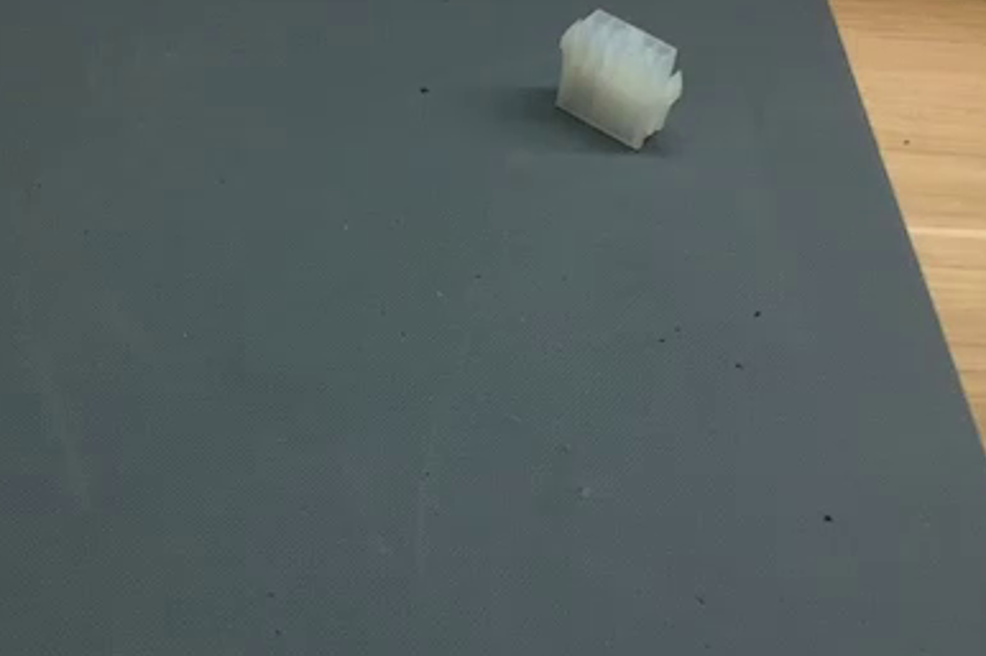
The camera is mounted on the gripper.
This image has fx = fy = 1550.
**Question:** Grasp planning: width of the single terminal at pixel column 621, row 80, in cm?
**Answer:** 3.1 cm

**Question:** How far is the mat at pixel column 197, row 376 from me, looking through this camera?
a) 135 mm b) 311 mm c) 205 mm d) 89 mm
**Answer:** b

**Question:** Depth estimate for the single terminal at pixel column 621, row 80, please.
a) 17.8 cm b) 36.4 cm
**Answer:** b

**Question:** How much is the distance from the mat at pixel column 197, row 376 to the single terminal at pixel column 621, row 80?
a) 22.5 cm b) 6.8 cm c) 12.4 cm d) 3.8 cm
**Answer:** c

